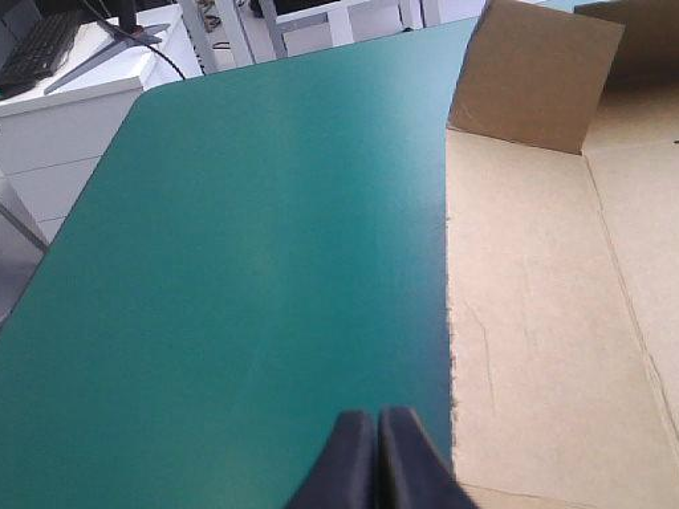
the box @ (622, 211) forward separation from the gripper tips along the gripper's pointing direction - 28.7 cm
sideways move to the box @ (622, 211) - 15.5 cm right
